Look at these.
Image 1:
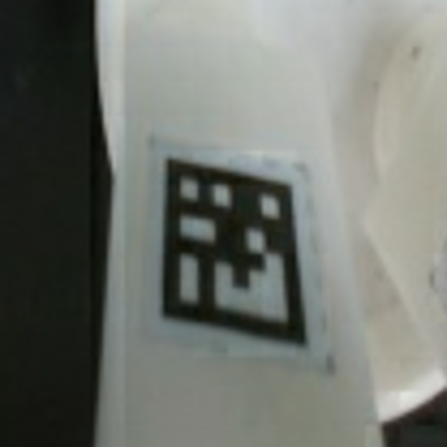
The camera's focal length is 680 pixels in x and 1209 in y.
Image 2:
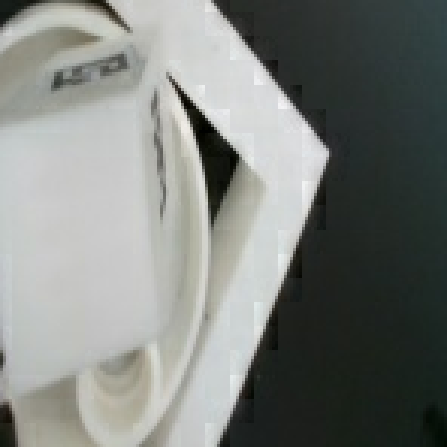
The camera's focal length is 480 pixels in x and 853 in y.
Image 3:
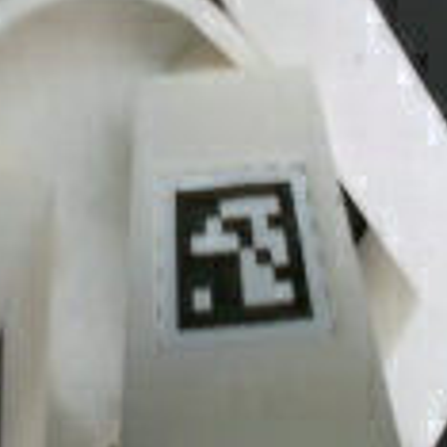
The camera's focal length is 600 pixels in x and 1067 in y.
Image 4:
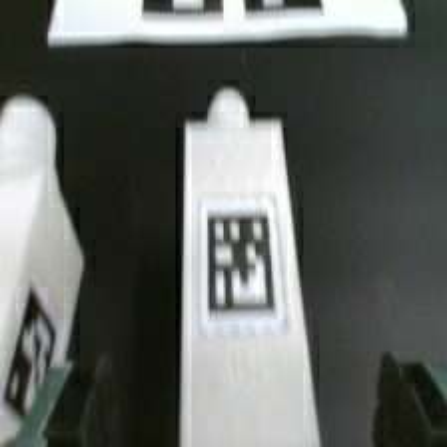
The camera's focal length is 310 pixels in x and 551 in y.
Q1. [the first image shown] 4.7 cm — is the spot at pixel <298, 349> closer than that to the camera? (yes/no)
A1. No.

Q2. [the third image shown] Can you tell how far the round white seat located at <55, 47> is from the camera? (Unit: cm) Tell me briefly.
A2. Estimated at 14.0 cm.

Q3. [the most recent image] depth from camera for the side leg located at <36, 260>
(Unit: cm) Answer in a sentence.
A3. The depth is 10.2 cm.

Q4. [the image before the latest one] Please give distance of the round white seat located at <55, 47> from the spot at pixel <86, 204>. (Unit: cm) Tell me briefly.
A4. Around 2.4 cm.

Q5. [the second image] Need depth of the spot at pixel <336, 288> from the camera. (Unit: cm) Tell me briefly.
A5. Somewhere near 24.3 cm.

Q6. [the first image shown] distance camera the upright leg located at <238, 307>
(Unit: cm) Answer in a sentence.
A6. The depth is 9.6 cm.

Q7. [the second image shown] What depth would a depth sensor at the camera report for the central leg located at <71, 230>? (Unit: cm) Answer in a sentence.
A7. It's about 10.3 cm away.

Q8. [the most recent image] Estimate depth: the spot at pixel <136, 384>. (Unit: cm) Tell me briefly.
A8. 11.8 cm, roughly.

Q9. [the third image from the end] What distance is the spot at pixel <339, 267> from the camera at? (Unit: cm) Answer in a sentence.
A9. I'd estimate 24.1 cm.

